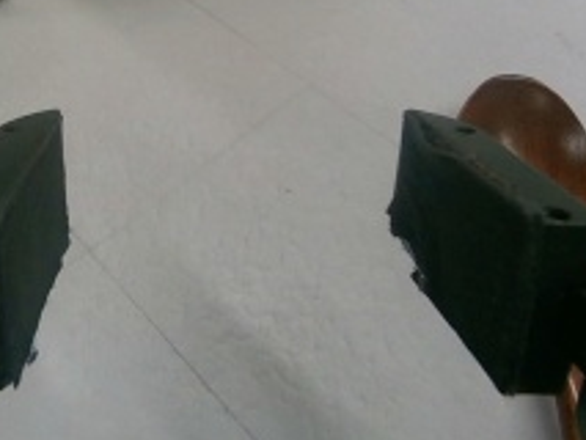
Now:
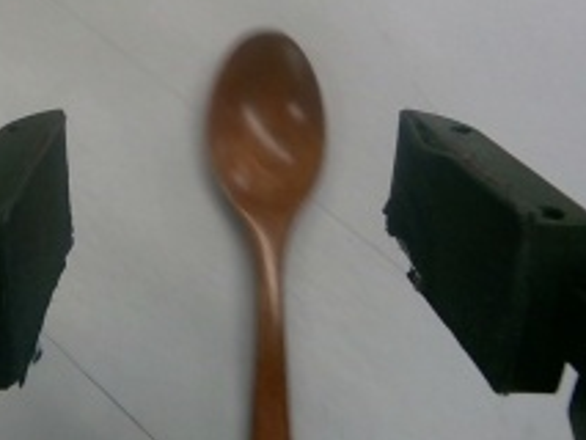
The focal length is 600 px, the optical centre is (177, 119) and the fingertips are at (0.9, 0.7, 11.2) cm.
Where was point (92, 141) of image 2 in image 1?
[270, 162]
